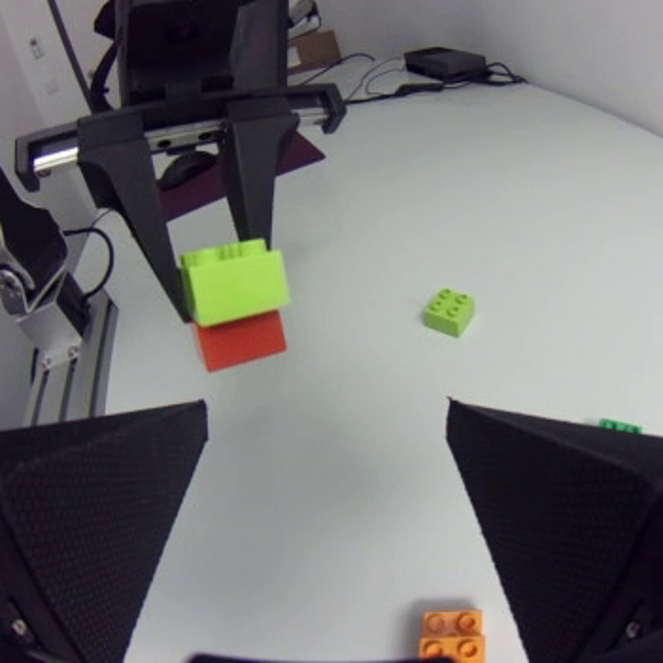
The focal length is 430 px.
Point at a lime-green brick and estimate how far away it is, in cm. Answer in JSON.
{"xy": [233, 274], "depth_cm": 13.5}
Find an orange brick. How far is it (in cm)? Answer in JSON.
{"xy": [459, 650], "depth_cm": 14.3}
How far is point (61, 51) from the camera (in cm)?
200.0
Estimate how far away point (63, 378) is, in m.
0.356
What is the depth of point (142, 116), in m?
0.161
